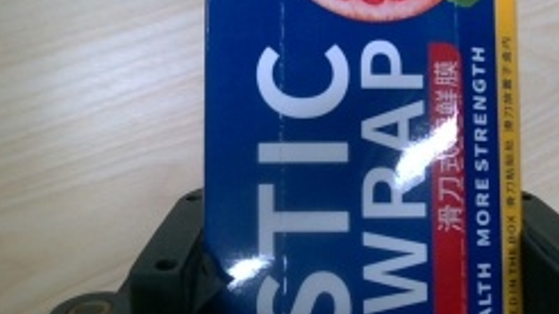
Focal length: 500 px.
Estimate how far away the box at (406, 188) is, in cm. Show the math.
True size ≈ 5.3 cm
Opposite edges: (205, 188), (519, 188)
Size in pixels = 519 - 205 = 314 px
Distance from the camera = focal length · true size / size in pixels = 500 · 5.3 / 314 = 8.4 cm
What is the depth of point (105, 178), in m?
0.208
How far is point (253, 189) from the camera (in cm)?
8.2
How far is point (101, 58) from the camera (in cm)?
20.3
